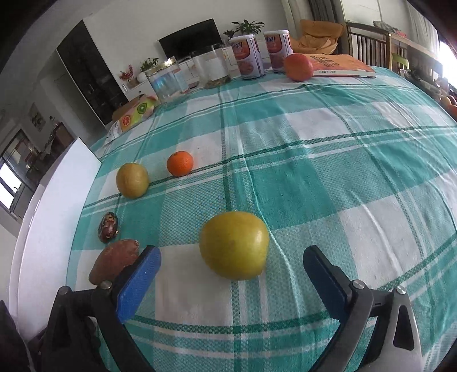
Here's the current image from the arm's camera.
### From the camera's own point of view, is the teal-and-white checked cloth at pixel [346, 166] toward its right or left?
Right.

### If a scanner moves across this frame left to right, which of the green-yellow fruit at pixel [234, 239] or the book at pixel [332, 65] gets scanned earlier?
The green-yellow fruit.

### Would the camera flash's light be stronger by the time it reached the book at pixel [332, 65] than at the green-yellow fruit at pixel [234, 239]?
No.

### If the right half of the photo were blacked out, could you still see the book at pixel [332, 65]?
No.

